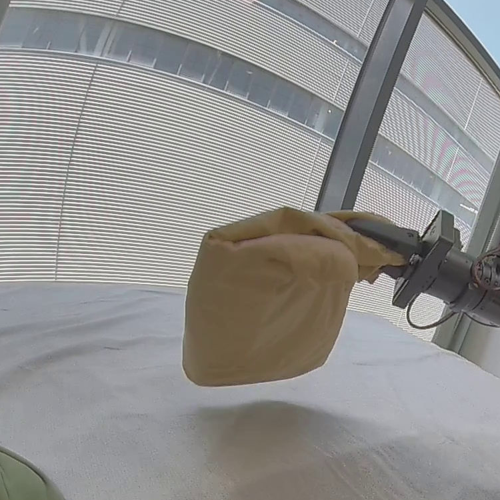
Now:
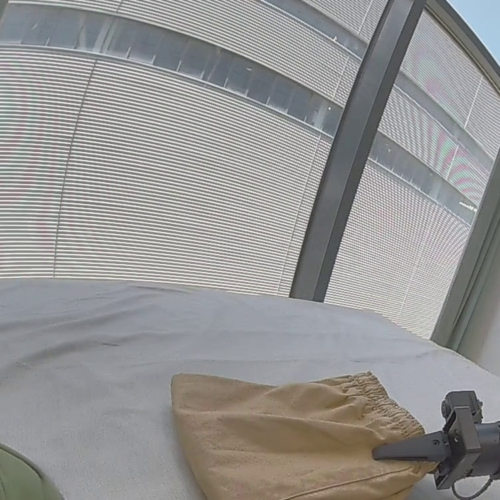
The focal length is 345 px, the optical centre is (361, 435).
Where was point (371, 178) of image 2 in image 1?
[372, 180]
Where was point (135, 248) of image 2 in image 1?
[137, 251]
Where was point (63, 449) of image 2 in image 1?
[68, 454]
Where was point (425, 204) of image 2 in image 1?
[426, 206]
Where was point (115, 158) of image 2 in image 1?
[116, 162]
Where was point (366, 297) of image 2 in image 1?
[368, 299]
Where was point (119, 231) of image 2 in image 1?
[121, 235]
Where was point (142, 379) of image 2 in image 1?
[145, 383]
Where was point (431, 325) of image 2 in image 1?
[433, 327]
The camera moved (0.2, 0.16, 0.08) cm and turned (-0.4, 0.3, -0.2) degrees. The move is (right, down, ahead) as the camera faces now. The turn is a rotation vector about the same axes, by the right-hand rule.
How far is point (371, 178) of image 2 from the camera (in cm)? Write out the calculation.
Match in image 1: (372, 180)
Lens distortion: too large to triangulate
Depth ~ 130.0 cm
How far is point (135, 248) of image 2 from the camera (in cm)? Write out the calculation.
Match in image 1: (137, 251)
Lens distortion: too large to triangulate
Depth ~ 93.2 cm
